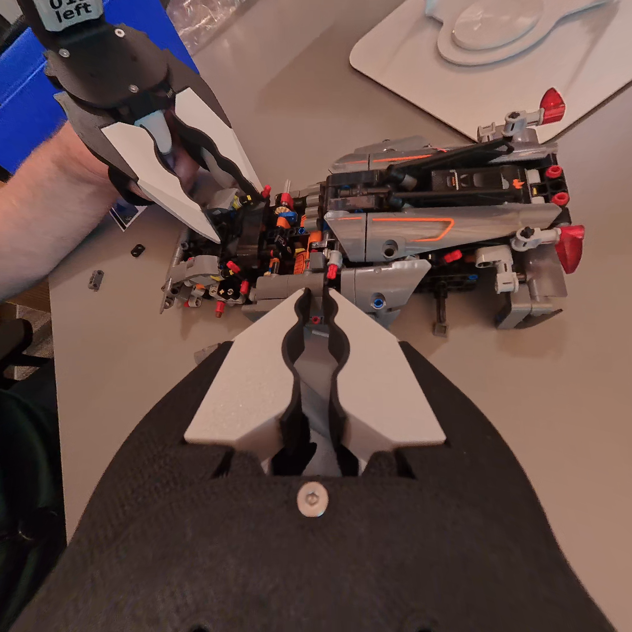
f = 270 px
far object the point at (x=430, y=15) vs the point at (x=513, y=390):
The point at (x=430, y=15)
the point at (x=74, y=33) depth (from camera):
17.8 centimetres
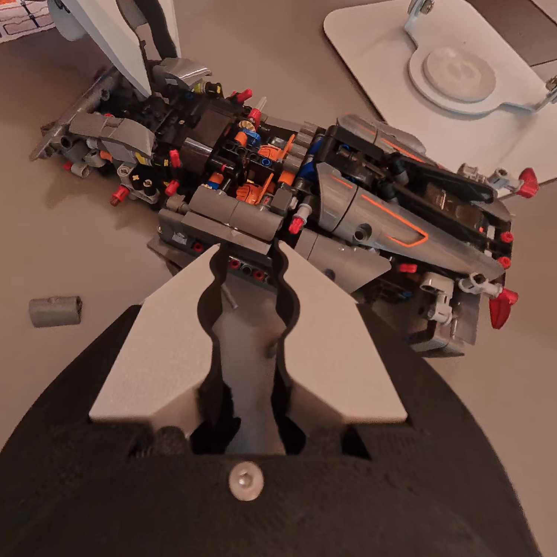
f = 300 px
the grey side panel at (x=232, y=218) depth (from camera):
14.8 centimetres
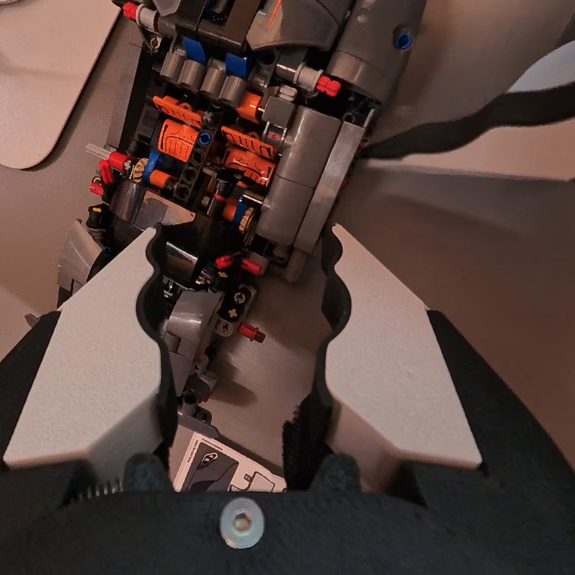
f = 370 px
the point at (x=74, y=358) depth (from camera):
7.4 centimetres
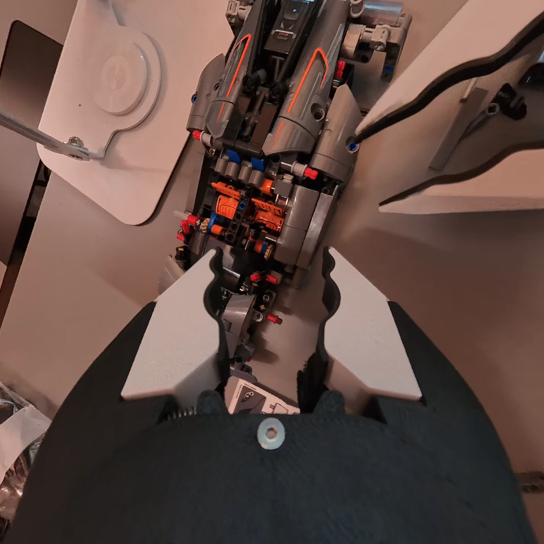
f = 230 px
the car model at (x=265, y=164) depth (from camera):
13.9 centimetres
